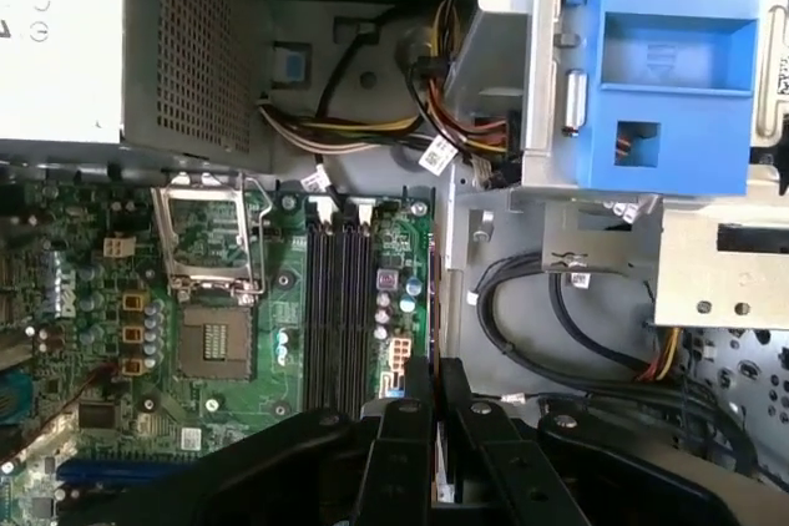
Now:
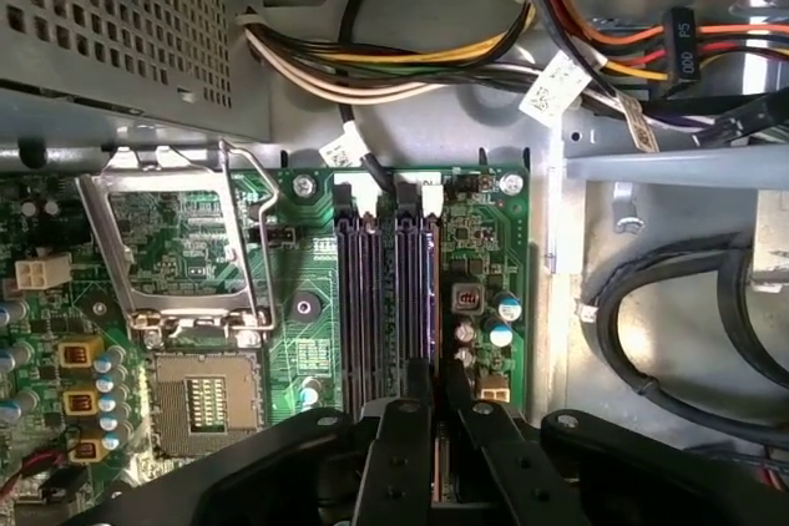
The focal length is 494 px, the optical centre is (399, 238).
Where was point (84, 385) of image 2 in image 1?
[136, 323]
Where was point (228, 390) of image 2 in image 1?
[229, 333]
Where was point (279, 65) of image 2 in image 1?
[279, 129]
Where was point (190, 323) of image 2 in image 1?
[209, 286]
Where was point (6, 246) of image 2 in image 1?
[95, 229]
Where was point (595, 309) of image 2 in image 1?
[476, 296]
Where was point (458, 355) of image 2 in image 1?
[378, 315]
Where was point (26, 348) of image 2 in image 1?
[99, 297]
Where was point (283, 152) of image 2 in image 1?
[277, 180]
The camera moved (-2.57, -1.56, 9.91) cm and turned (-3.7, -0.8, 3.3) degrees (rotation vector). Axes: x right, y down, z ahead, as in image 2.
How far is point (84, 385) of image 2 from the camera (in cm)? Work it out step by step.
In image 1: (136, 323)
Lens distortion: small
With the camera's turn undone = (136, 323) rotated by (3.7, 0.8, -3.3) degrees = (152, 304)
Parallax in y = 304 - 385 = -81 px
Pixels from centre = 304 - 238 = 66 px
Depth = (focal length × move down - pixels from centre × move ahead) / parallax = (494 × (-1.56) - 66 × 9.91) / (-81) = (-770.64 - 654.06) / (-81) = -1424.7 / (-81) = 17.6 cm
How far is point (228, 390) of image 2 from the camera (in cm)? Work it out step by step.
In image 1: (229, 333)
Lens distortion: small
With the camera's turn undone = (229, 333) rotated by (3.7, 0.8, -3.3) degrees = (243, 309)
Parallax in y = 309 - 390 = -81 px
Pixels from centre = 309 - 238 = 71 px
Depth = (focal length × move down - pixels from centre × move ahead) / parallax = (494 × (-1.56) - 71 × 9.91) / (-81) = (-770.64 - 703.61) / (-81) = -1474.25 / (-81) = 18.2 cm
